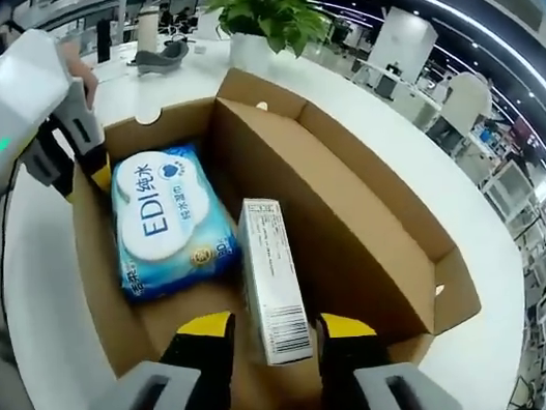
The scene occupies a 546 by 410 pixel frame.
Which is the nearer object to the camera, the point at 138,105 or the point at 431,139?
the point at 138,105

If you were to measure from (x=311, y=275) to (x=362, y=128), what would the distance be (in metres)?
0.44

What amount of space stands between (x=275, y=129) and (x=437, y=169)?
0.56 meters

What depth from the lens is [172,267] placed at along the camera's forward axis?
0.13 meters

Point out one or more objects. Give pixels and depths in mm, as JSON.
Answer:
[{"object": "slim carton", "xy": [269, 275], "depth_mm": 128}, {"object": "wipes pack", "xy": [168, 222], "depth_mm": 141}]

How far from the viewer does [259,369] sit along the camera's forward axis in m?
0.14

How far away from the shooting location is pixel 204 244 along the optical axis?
0.484 ft

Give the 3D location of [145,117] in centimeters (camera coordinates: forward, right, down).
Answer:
(32.0, -22.6, -16.0)

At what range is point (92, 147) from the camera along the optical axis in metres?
0.13

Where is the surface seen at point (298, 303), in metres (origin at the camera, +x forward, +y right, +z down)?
(0.121, 0.016, 0.059)

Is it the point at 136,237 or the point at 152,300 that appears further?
the point at 152,300

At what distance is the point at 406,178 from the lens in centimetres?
38.8

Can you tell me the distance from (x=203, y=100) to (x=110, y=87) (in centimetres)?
45.5

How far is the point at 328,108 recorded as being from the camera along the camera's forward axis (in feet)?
1.70

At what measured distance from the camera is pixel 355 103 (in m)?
0.63

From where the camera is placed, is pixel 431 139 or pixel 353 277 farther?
pixel 431 139

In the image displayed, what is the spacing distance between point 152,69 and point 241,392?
0.67 metres

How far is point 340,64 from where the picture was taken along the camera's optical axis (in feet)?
13.35
